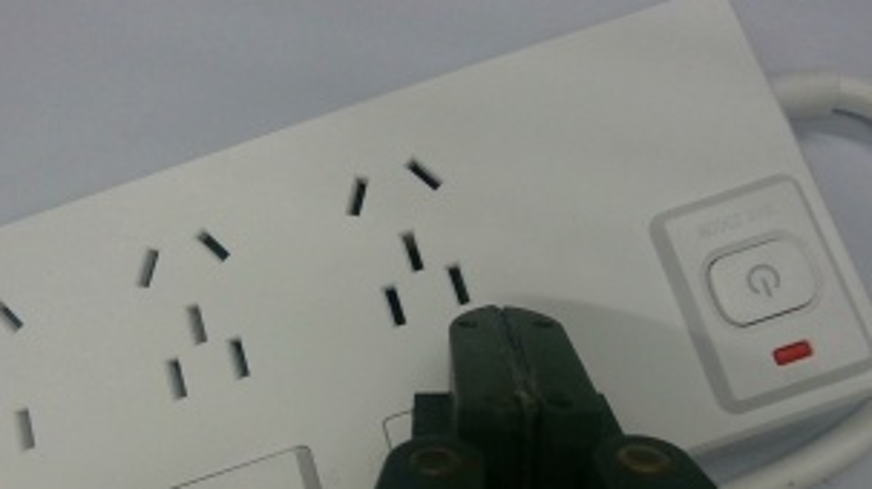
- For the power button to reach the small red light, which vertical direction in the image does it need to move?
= down
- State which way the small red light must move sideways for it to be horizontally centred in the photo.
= left
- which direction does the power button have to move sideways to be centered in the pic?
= left
